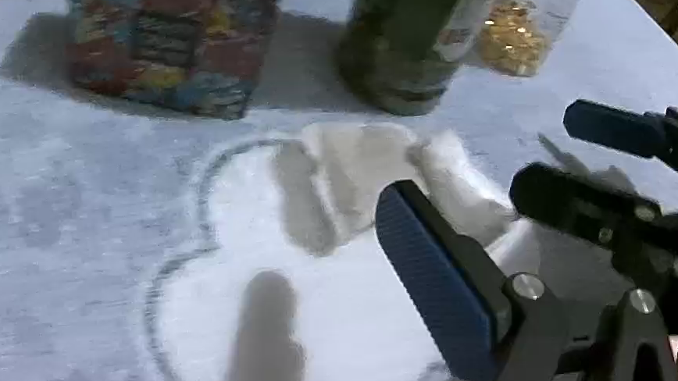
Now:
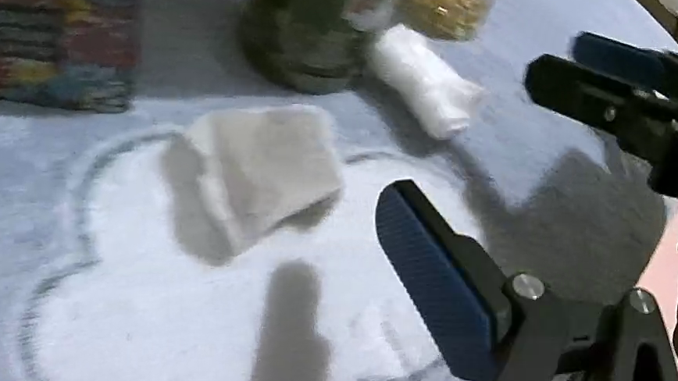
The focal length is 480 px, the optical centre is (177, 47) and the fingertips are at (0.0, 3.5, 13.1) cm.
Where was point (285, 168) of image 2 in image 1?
[381, 175]
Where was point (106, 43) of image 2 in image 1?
[238, 55]
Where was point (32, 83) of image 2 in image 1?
[162, 86]
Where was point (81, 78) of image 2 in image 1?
[205, 85]
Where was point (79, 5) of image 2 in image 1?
[221, 19]
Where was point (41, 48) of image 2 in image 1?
[175, 55]
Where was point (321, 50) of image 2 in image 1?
[411, 75]
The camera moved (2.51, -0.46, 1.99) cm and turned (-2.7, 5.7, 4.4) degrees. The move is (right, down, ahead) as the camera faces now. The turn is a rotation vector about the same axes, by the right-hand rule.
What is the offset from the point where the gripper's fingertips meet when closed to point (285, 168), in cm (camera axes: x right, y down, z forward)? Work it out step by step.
In image 1: (381, 175)
Lens distortion: too large to triangulate
Depth ≈ 13.7 cm
Right of the camera ≈ 3.2 cm
Down from the camera ≈ 3.6 cm
Offset = (right, down, depth) - fingertips = (3.2, 3.6, 13.7) - (0.0, 3.5, 13.1) = (3.2, 0.1, 0.6) cm
Is that point where the fingertips would close? maybe
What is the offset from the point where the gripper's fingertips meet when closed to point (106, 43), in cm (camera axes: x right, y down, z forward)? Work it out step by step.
In image 1: (238, 55)
Lens distortion: small
With the camera's turn undone = (238, 55) rotated by (2.7, -5.7, -4.4) degrees = (190, 30)
Parallax in x = 190 - 106 = 84 px
Pixels from centre = 190 - 177 = 13 px
Depth = (focal length · move right - pixels from centre · move ahead) / parallax = (480 · 2.51 - 13 · 1.99) / 84 = (1204.8 - 25.87) / 84 = 1178.93 / 84 = 14.0 cm
Right of the camera = (x - centre x) · depth / focal length = (106 - 177) · 14.0 / 480 = -2.1 cm
Down from the camera = (y - centre y) · depth / focal length = (43 - 47) · 14.0 / 480 = -0.1 cm
Offset = (right, down, depth) - fingertips = (-2.1, -0.1, 14.0) - (0.0, 3.5, 13.1) = (-2.1, -3.6, 0.9) cm
Is that point where the fingertips would close? no
